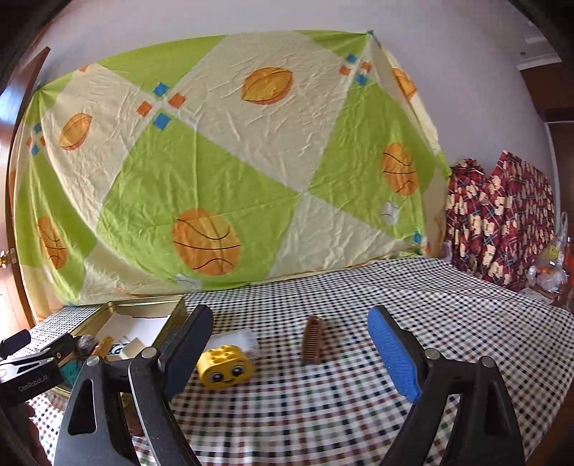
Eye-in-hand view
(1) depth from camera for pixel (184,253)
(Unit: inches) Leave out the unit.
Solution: 18.2
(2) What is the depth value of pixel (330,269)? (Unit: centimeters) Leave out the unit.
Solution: 55.6
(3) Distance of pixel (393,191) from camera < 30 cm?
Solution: Nope
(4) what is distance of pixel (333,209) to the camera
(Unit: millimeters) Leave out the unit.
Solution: 530
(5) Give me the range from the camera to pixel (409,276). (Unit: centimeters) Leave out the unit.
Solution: 45.9
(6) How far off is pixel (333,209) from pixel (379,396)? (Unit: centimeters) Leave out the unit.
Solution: 43.3
